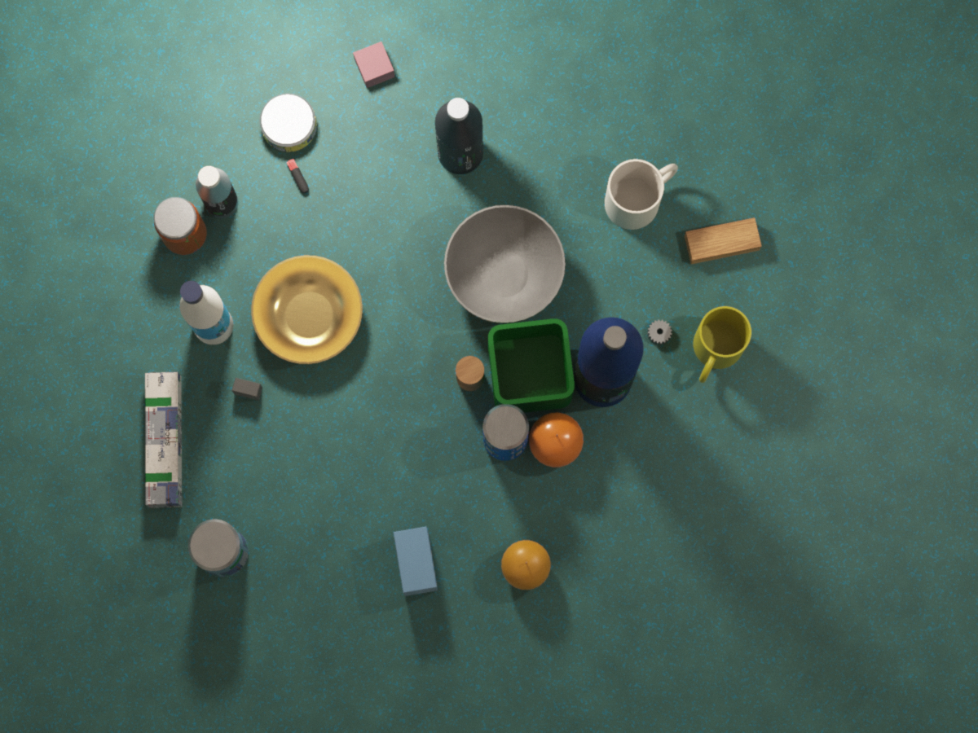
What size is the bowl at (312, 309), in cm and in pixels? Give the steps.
Actual size: about 16.4 cm
Opposite edges: (251, 309), (361, 309)
Size in the image = 361 - 251 = 110 px
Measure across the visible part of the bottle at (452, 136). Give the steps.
Actual size: about 6.8 cm
Opposite edges: (436, 136), (482, 136)
Size in the image = 482 - 436 = 46 px
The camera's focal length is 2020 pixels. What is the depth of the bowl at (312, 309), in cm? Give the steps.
Depth = focal length * actual size / size in the image = 2020 * 16.4 / 110 = 301.2 cm
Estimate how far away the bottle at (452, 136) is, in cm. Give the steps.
Depth = focal length * actual size / size in the image = 2020 * 6.8 / 46 = 298.6 cm
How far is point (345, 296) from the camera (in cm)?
303.4
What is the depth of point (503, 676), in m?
2.944
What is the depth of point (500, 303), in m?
3.041
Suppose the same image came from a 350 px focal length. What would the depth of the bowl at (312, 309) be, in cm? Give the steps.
Depth = focal length * actual size / size in the image = 350 * 16.4 / 110 = 52.2 cm
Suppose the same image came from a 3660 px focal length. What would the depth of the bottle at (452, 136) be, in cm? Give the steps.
Depth = focal length * actual size / size in the image = 3660 * 6.8 / 46 = 541.0 cm
